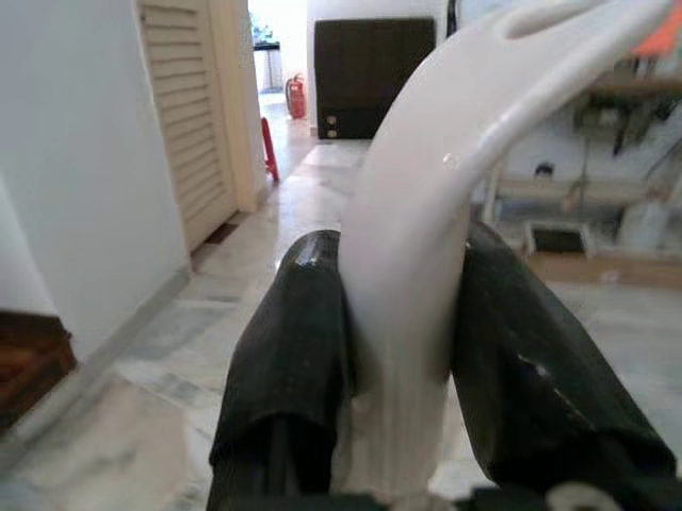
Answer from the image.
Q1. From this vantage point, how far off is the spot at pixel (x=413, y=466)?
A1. Approximately 9 cm.

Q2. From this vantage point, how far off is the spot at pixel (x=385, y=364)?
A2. Approximately 7 cm.

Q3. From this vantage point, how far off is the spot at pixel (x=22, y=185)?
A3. Approximately 94 cm.

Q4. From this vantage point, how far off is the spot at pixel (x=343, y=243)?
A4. Approximately 7 cm.

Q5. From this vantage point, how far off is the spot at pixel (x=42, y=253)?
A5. Approximately 100 cm.

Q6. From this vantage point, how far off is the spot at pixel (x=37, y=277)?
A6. Approximately 100 cm.

